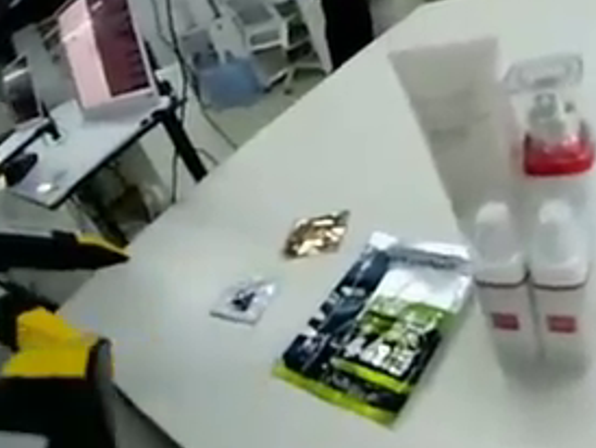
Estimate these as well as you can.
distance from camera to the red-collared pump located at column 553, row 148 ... 190 mm
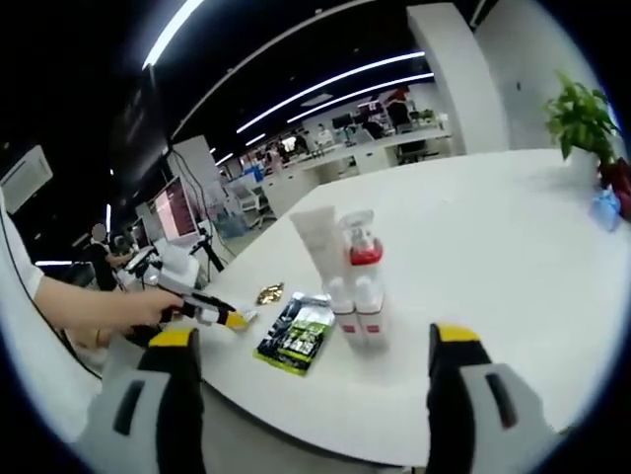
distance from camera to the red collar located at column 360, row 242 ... 224 mm
